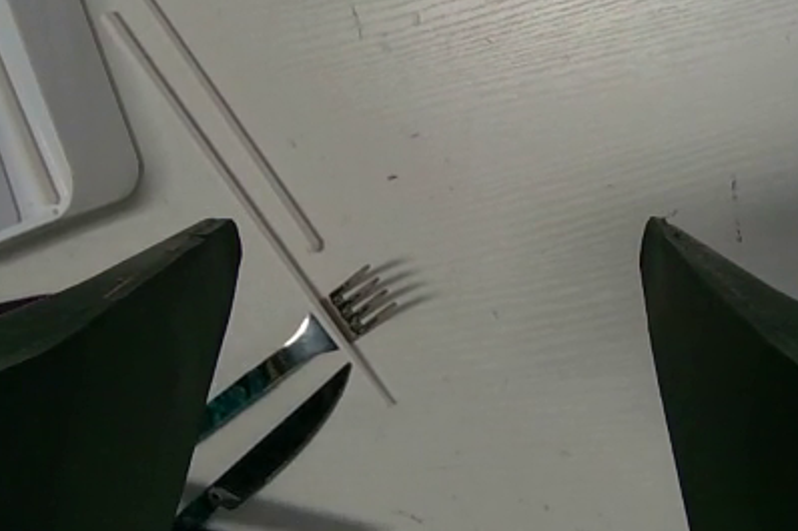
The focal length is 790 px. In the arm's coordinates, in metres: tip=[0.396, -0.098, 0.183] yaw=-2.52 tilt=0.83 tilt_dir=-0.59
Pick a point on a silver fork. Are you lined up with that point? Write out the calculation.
Silver fork: pixel (361, 301)
Where the gripper would land if it went straight down: (614, 144)
Gap right in the picture: about -0.114 m
Gap up in the picture: about -0.078 m
Picture right, in the arm's axes = (cos(yaw), sin(yaw)) = (cos(-2.52), sin(-2.52)) = (-0.813, -0.582)
Picture up, in the arm's axes = (-sin(yaw), cos(yaw)) = (0.582, -0.813)
Move = gap right * picture right + gap up * picture up = -0.114 * (-0.813, -0.582) + (-0.078) * (0.582, -0.813) = (0.047, 0.130) m
Goal = tip + move = (0.396, -0.098) + (0.047, 0.130) = (0.443, 0.032) m
Distance to move = sqrt(0.047^2 + 0.130^2) = 0.138 m
Lined up (within 0.02 m)? 0.138 >= 0.02, so no
